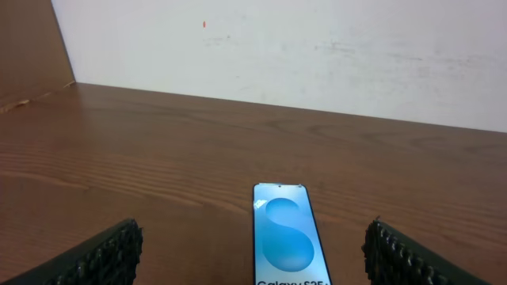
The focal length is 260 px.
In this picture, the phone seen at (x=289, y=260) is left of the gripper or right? I'm going with right.
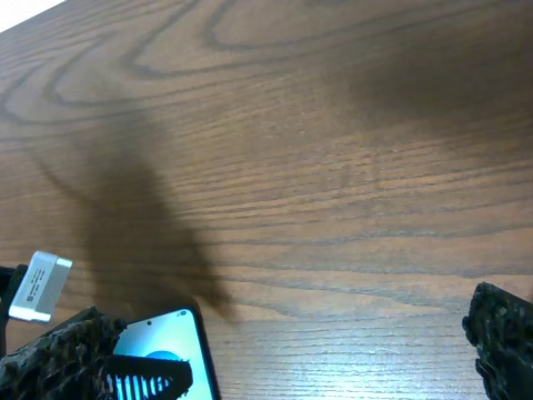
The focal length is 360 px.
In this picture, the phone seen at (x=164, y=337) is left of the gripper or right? I'm going with left.
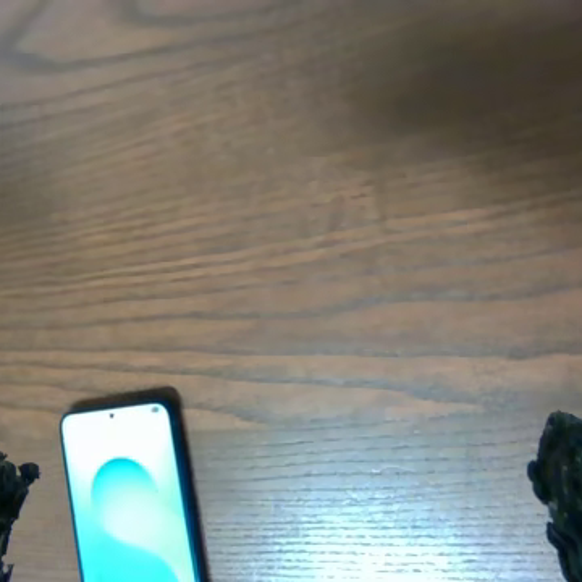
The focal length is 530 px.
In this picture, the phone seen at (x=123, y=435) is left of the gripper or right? I'm going with left.
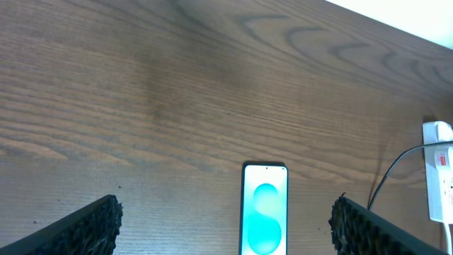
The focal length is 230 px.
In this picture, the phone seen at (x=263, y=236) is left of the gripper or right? I'm going with right.
